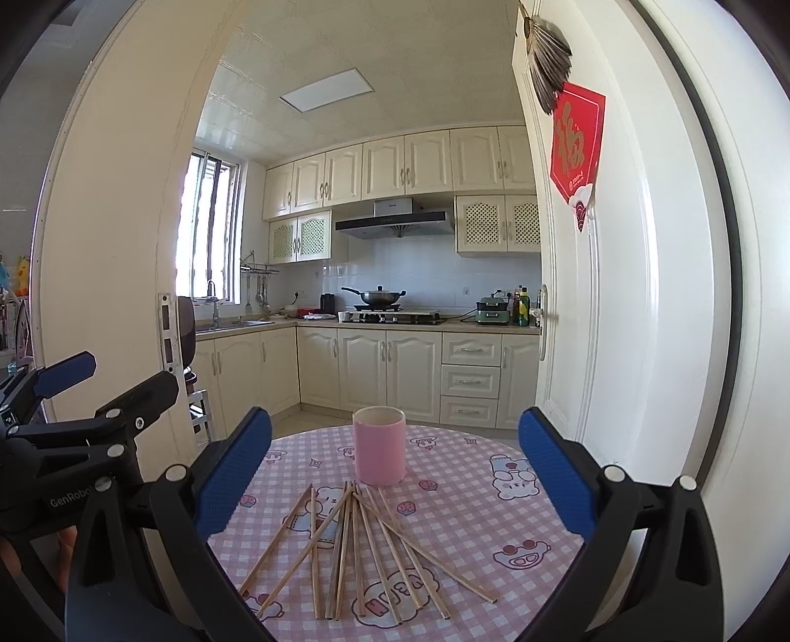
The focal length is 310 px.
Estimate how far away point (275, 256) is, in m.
2.813
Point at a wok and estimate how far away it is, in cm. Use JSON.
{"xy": [376, 297], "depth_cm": 240.8}
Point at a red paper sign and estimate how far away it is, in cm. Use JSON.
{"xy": [580, 107], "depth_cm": 44.7}
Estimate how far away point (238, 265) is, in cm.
246.1
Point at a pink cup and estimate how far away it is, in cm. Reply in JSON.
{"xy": [379, 426], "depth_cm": 41.2}
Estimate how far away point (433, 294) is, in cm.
258.0
